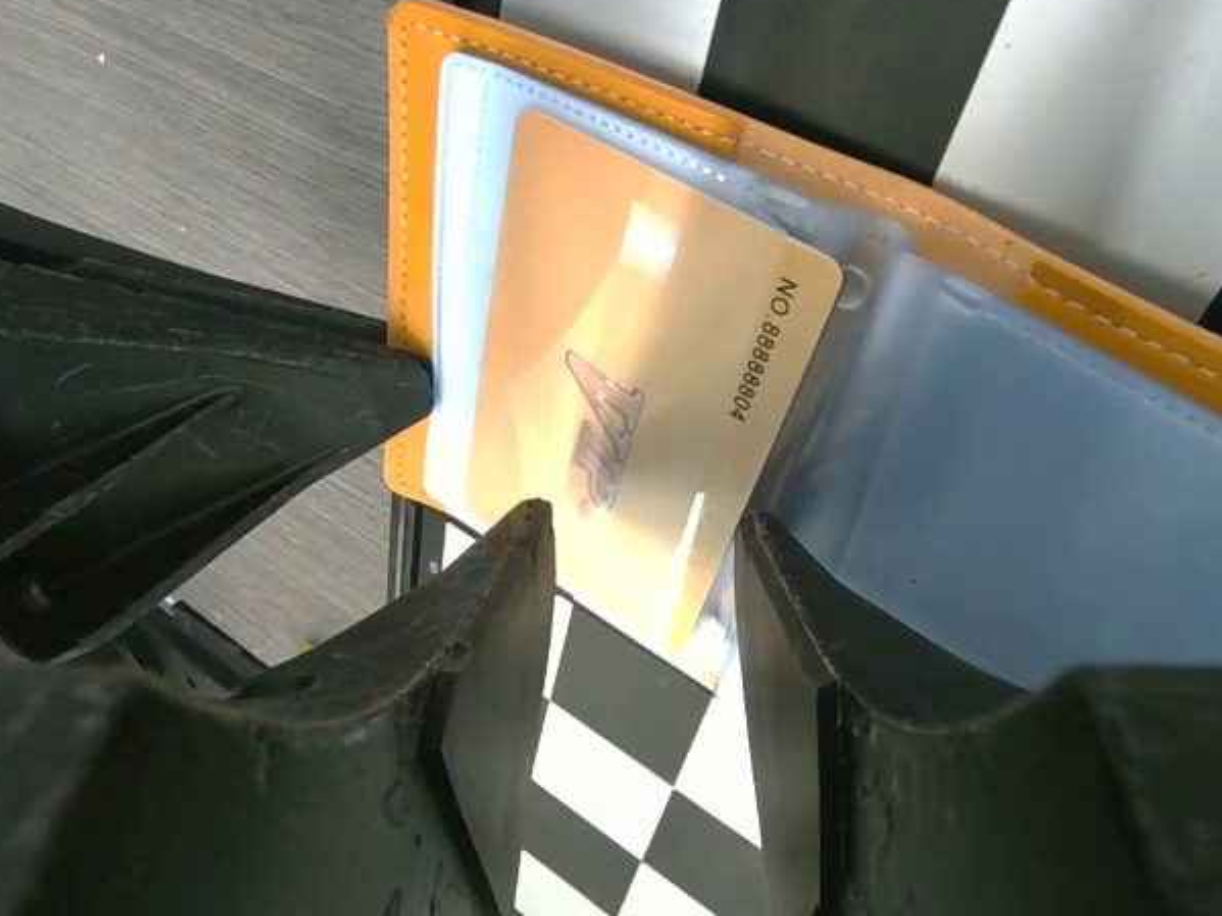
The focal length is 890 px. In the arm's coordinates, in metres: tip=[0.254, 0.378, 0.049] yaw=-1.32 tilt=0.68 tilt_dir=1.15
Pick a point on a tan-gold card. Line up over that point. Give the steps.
Tan-gold card: at (664, 302)
Going straight down, the gripper lands at: (654, 519)
Offset right in the image ≈ 0.003 m
Offset up in the image ≈ 0.040 m
Image right, in the arm's axes = (cos(yaw), sin(yaw)) = (cos(-1.32), sin(-1.32)) = (0.248, -0.969)
Image up, in the arm's axes = (-sin(yaw), cos(yaw)) = (0.969, 0.248)
Move = offset right * image right + offset up * image up = 0.003 * (0.248, -0.969) + 0.040 * (0.969, 0.248) = (0.040, 0.007) m
Goal = tip + move = (0.254, 0.378) + (0.040, 0.007) = (0.294, 0.385) m
Length of the move = sqrt(0.040^2 + 0.007^2) = 0.041 m
Lined up before the move (within 0.02 m)? 0.041 >= 0.02, so no
